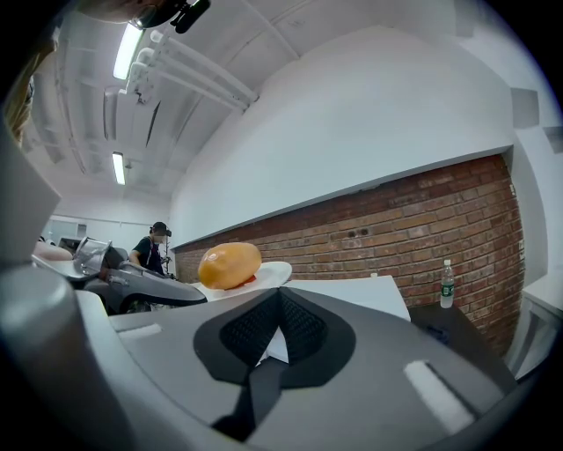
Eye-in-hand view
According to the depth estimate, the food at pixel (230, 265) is 168 mm from the camera.
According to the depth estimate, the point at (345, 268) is 714 mm from the camera.
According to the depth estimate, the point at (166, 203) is 3566 mm from the camera.
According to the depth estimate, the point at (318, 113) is 721 mm from the camera.
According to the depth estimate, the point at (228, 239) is 1469 mm from the camera.
